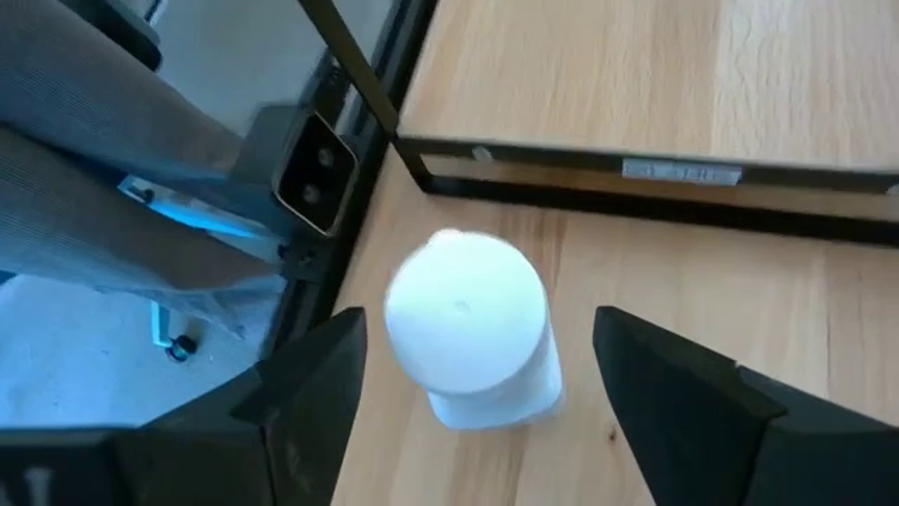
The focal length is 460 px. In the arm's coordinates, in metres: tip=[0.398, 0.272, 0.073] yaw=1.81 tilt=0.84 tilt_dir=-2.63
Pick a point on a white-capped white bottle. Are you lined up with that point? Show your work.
White-capped white bottle: pixel (471, 328)
Spot straight below the gripper: (492, 325)
Error right in the image ≈ -0.003 m
Error up in the image ≈ -0.003 m
Image right, in the arm's axes = (cos(yaw), sin(yaw)) = (cos(1.81), sin(1.81)) = (-0.237, 0.972)
Image up, in the arm's axes = (-sin(yaw), cos(yaw)) = (-0.972, -0.237)
Move = error right · image right + error up · image up = -0.003 · (-0.237, 0.972) + (-0.003) · (-0.972, -0.237) = (0.004, -0.002) m
Target = tip + move = (0.398, 0.272) + (0.004, -0.002) = (0.402, 0.270) m
Length of the move = √(0.004² + (-0.002)²) = 0.004 m
Lined up (within 0.02 m)? 0.004 < 0.02, so yes
